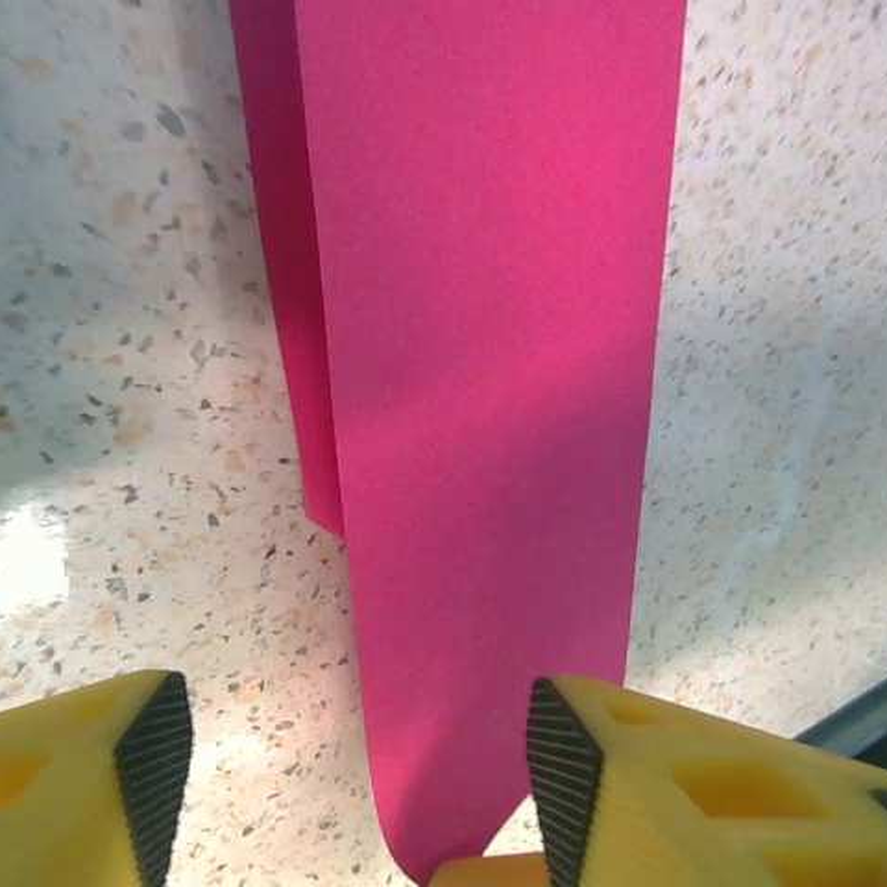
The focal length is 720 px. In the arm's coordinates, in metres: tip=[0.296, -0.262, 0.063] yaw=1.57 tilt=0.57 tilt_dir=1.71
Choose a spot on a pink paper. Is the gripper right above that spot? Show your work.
Pink paper: pixel (261, 50)
Spot straight below the gripper: (206, 531)
Offset right in the picture ≈ 0.013 m
Offset up in the picture ≈ 0.080 m
Picture right, in the arm's axes = (cos(yaw), sin(yaw)) = (cos(1.57), sin(1.57)) = (0.001, 1.000)
Picture up, in the arm's axes = (-sin(yaw), cos(yaw)) = (-1.000, 0.001)
Move = offset right × picture right + offset up × picture up = 0.013 × (0.001, 1.000) + 0.080 × (-1.000, 0.001) = (-0.080, 0.013) m
Goal = tip + move = (0.296, -0.262) + (-0.080, 0.013) = (0.216, -0.249) m
Length of the move = √((-0.080)² + 0.013²) = 0.081 m
Lined up (within 0.02 m)? 0.081 ≥ 0.02, so no
